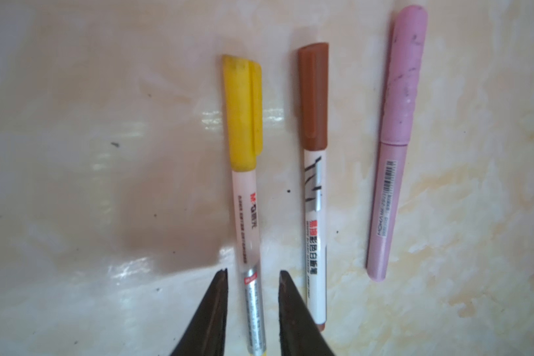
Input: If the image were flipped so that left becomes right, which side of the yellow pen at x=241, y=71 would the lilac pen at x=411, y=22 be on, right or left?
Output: left
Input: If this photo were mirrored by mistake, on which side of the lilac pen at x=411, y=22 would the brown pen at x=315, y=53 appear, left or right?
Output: right
